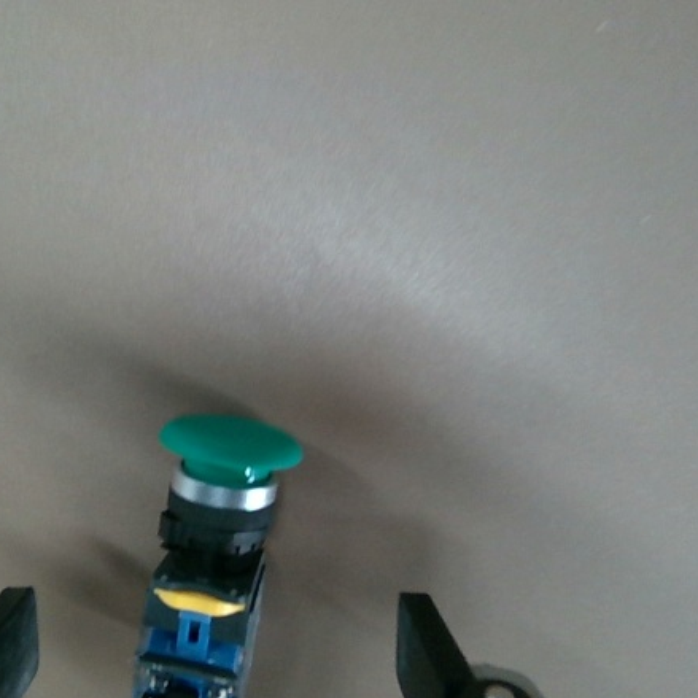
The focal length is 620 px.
**Question:** How wide is the green button cap, for grasping purposes?
**Answer:** 2.0 centimeters

**Question:** Range to the green button cap?
**Answer:** 16.0 centimeters

**Question:** What is the length of the green button cap at its widest or tallest, whichever is longer?
**Answer:** 3.7 centimeters

